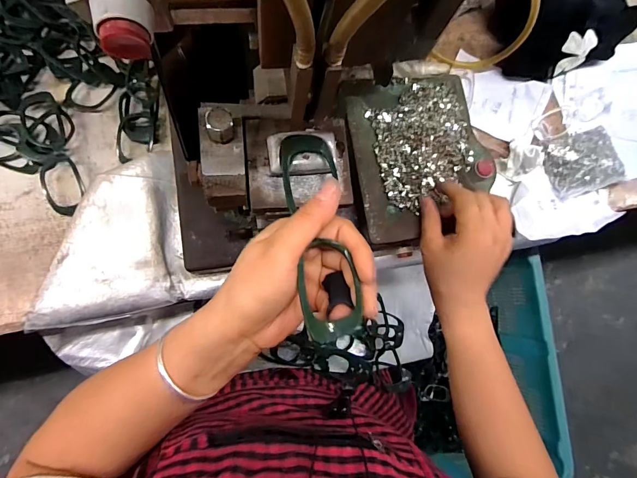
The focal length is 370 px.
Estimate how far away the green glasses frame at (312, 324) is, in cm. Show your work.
Edges: (299, 134), (333, 342)
Physical span ≈ 14.4 cm
Apparent span = √((333 - 299)² + (342 - 134)²) = 211 px
Depth = focal length × physical span / apparent span = 370 × 14.4 / 211 = 25.3 cm
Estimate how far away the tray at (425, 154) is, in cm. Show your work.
Edges: (364, 82), (394, 243)
Physical span ≈ 19.6 cm
Apparent span = √((394 - 364)² + (243 - 82)²) = 164 px
Depth = focal length × physical span / apparent span = 370 × 19.6 / 164 = 44.2 cm
